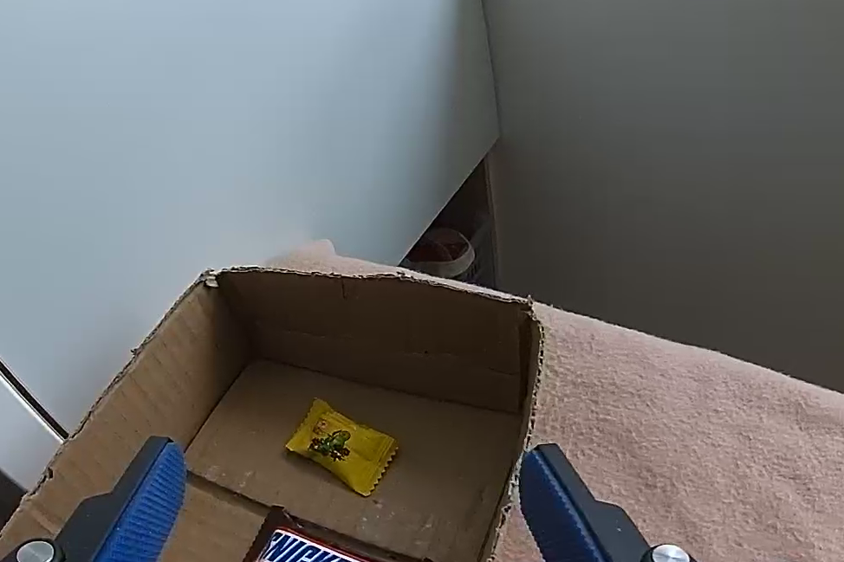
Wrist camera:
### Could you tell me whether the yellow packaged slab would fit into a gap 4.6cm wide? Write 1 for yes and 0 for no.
1

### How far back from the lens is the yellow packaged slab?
22.3cm

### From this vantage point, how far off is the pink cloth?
16.9cm

